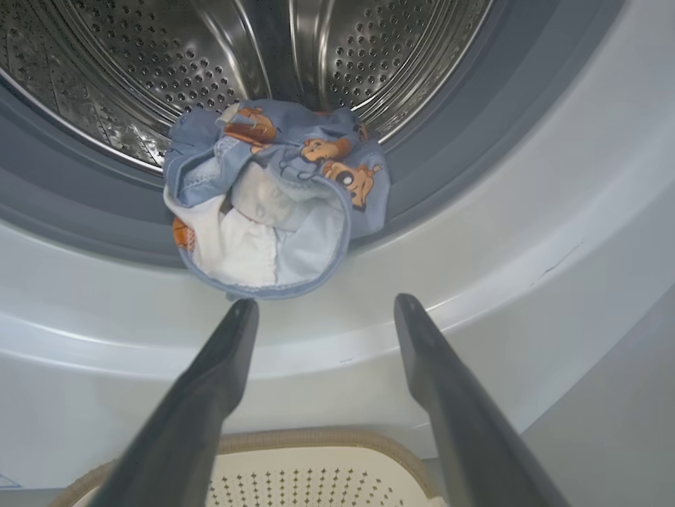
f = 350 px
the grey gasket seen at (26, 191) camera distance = 15.0 cm
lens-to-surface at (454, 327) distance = 20.3 cm
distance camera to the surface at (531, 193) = 16.3 cm
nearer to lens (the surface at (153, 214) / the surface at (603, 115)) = the surface at (603, 115)
